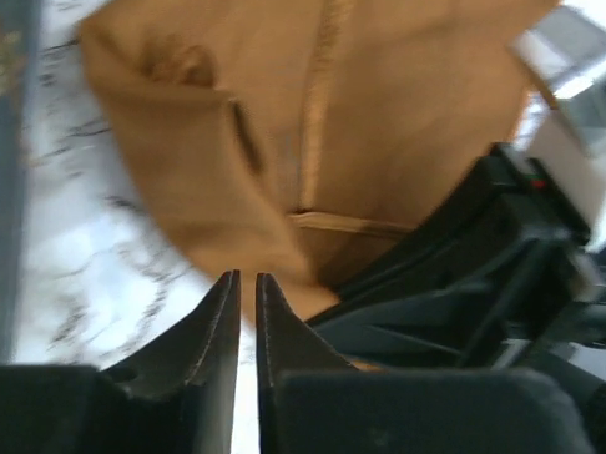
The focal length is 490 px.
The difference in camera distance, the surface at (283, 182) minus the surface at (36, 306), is 5.4 cm.
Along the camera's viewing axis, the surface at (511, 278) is 19.4 cm out.
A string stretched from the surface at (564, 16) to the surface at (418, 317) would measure 13.1 cm.
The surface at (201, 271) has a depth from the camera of 20.1 cm.
